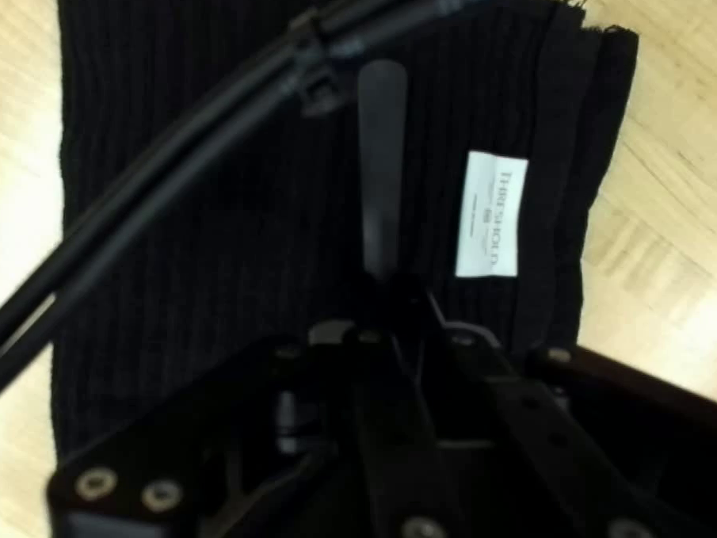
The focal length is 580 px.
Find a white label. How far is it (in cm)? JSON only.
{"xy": [492, 214], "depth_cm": 18.8}
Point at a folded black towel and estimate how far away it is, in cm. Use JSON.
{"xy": [218, 301], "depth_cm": 18.5}
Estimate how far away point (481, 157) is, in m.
0.183
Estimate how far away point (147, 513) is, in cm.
8.5
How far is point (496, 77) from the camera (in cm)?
18.3
